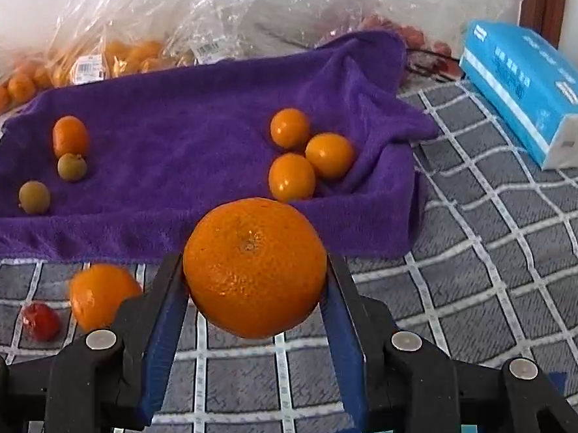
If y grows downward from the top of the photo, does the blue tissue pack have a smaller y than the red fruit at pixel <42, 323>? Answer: yes
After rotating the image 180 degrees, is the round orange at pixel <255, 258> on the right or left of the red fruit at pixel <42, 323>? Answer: left
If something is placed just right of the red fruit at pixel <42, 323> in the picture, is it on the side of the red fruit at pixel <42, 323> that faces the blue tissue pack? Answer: yes
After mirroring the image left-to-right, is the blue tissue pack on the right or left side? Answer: left
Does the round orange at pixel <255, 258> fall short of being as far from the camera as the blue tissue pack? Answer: yes
